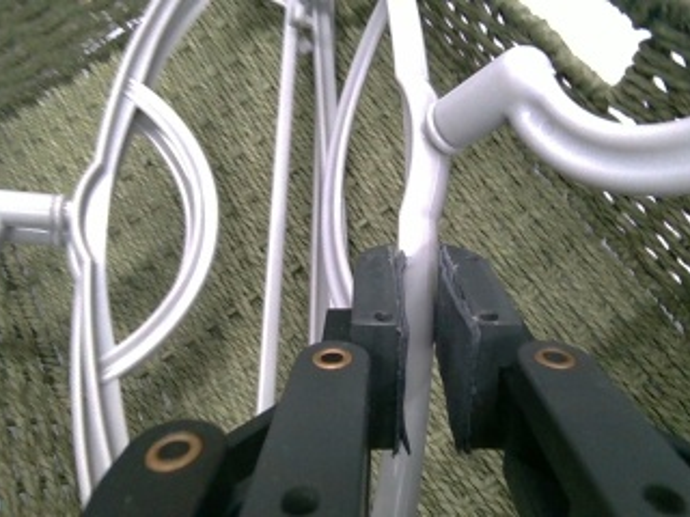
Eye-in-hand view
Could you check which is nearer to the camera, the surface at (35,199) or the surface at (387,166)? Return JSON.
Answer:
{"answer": "surface at (35,199)"}
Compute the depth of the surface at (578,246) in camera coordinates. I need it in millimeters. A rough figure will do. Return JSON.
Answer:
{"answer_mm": 206}
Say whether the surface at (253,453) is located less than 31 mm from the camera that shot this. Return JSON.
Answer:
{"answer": false}
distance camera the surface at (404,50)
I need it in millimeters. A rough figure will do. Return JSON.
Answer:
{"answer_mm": 114}
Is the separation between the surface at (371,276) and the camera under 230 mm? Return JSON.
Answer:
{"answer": true}
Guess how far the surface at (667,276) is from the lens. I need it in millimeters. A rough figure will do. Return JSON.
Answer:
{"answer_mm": 183}
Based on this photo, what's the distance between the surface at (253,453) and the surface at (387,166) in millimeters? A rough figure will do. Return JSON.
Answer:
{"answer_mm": 182}
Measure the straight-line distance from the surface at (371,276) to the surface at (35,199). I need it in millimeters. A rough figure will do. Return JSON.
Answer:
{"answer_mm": 141}
